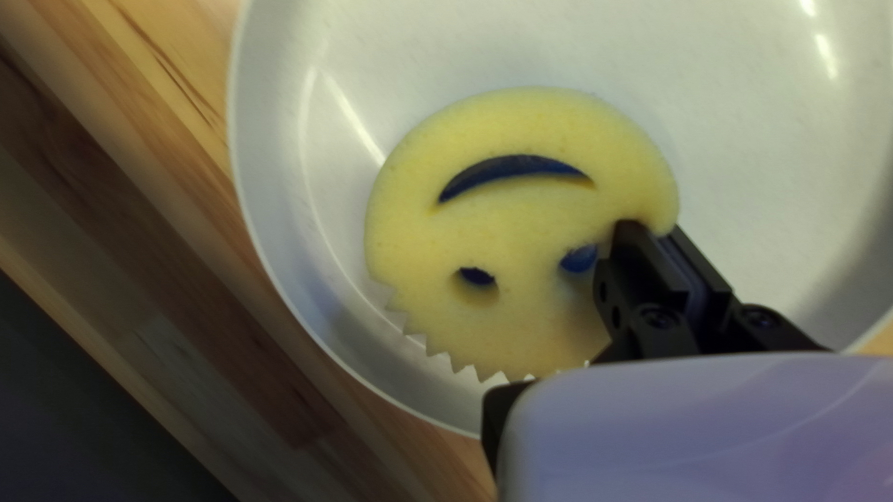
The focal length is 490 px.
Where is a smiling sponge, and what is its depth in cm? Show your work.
Location: (476, 223)
Opposite edges: (441, 352), (584, 93)
Apparent size = √((584 − 441)² + (352 − 93)²) = 296 px
Physical size ≈ 9.9 cm
Depth = focal length × physical size / apparent size = 490 × 9.9 / 296 = 16.4 cm
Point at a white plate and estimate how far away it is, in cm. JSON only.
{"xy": [751, 79], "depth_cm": 17.2}
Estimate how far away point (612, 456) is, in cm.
6.5
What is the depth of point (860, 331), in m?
0.18
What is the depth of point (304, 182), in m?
0.19
